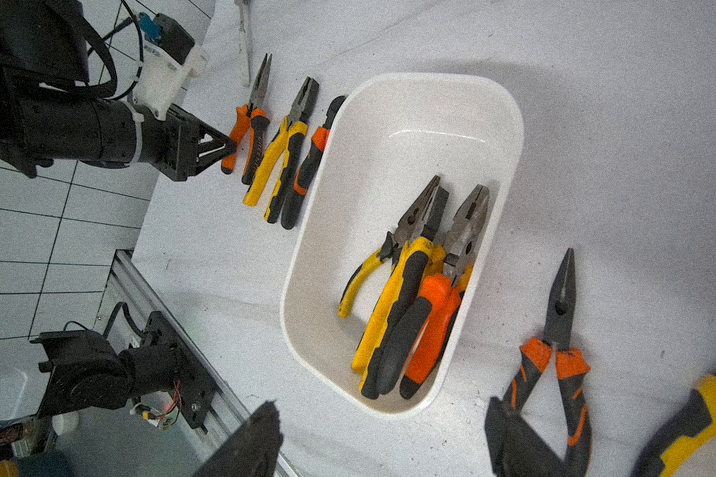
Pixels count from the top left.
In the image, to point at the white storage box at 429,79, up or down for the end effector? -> up
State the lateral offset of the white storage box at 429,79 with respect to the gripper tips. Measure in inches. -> right by 1.3 in
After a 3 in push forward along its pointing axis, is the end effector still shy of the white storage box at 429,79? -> yep
